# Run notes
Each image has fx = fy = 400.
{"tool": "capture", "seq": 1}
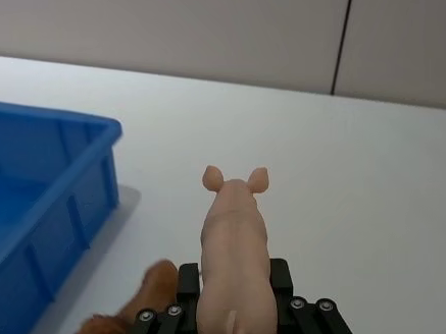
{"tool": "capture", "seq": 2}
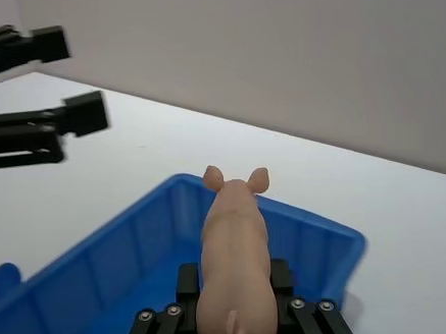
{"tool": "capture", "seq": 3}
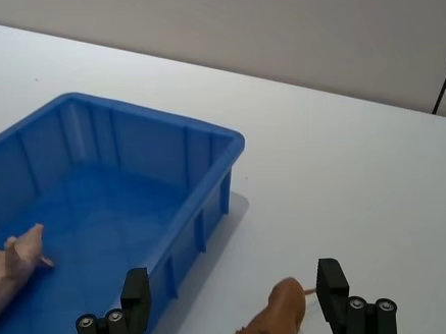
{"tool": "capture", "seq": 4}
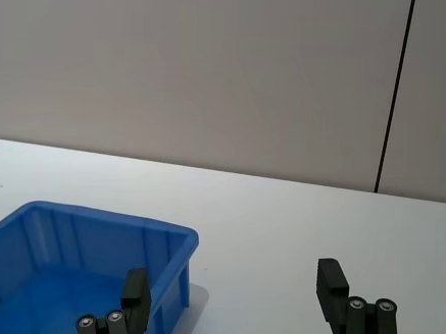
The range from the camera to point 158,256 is 36 centimetres.
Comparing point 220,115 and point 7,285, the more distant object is point 220,115.
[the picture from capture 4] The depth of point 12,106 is 67 centimetres.
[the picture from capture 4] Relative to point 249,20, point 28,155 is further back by 13 centimetres.
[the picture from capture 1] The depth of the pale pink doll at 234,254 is 15 centimetres.
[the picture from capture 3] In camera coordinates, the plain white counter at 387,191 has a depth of 38 centimetres.
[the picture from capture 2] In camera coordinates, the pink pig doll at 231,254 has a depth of 15 centimetres.
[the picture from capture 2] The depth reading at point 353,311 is 32 centimetres.
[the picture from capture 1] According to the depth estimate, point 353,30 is 47 centimetres from the camera.
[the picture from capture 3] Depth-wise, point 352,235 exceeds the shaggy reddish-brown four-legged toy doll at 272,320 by 12 centimetres.
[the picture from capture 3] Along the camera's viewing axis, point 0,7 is 67 centimetres out.
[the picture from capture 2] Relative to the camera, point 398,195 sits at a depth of 45 centimetres.
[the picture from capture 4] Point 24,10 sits 59 centimetres from the camera.
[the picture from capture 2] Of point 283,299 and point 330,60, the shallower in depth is point 283,299.
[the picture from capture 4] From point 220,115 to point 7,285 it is 34 centimetres.
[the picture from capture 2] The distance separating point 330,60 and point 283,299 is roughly 42 centimetres.
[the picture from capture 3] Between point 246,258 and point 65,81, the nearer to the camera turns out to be point 246,258.
